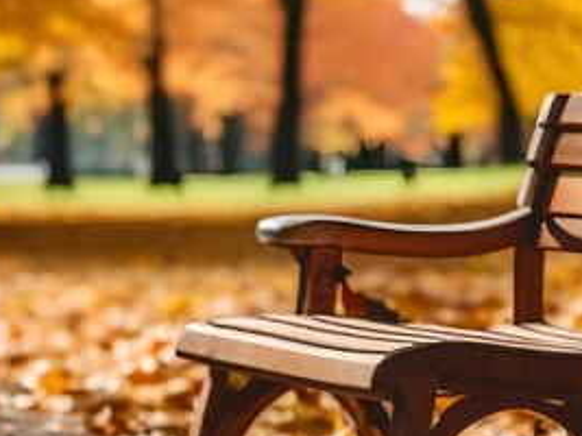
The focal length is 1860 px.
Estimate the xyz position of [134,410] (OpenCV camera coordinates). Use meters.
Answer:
(-0.56, 0.68, 6.62)

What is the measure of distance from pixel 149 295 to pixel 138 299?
0.26 meters

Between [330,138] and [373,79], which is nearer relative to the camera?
[373,79]

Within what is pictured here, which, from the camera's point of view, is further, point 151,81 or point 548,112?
point 151,81

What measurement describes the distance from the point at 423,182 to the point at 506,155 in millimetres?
4661

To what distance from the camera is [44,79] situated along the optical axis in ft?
124

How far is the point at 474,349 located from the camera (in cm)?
364

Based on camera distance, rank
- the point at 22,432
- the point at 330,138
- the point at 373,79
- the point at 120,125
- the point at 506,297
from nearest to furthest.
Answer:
the point at 22,432
the point at 506,297
the point at 373,79
the point at 330,138
the point at 120,125

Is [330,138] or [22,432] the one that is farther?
[330,138]

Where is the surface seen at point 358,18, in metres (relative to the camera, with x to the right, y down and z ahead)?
(1.59, -4.70, 43.76)

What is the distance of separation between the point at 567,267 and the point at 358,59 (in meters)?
30.9

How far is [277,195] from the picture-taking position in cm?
2637

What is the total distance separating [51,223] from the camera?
19390 mm

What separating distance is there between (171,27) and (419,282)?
2558cm

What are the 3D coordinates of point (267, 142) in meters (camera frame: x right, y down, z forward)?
(-0.79, -2.48, 61.27)

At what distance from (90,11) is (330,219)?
68.5 ft

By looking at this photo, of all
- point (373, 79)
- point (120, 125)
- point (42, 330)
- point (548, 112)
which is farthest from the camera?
point (120, 125)

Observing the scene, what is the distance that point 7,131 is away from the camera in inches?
2393

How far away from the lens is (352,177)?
3324 centimetres

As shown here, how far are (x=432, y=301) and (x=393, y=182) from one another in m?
17.3

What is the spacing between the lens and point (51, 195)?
30.4m

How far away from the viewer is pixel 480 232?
4.75m

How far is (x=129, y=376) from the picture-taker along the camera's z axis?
286 inches
